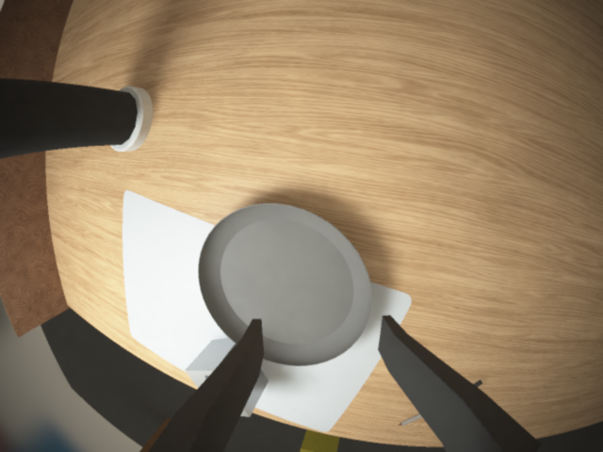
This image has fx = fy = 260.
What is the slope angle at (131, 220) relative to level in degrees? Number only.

0

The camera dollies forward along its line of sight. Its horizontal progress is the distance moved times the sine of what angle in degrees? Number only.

20

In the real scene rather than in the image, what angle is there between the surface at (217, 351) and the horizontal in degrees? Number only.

90

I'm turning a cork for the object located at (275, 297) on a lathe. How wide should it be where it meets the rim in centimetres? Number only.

19.2

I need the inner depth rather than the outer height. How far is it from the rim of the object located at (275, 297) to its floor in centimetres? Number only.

2.1

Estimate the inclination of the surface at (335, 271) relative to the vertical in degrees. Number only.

90

